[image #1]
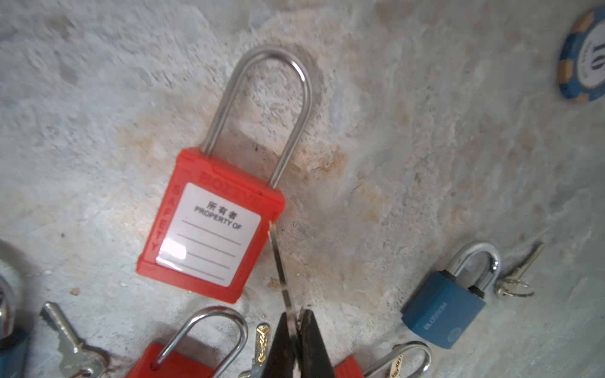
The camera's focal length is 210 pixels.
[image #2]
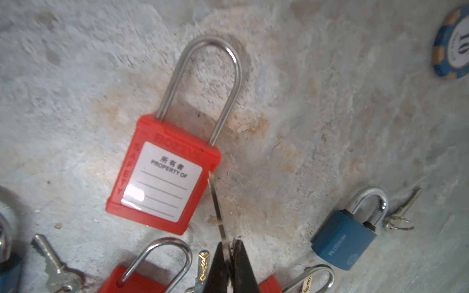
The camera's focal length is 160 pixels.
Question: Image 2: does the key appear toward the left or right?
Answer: left

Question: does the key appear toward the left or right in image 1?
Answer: left

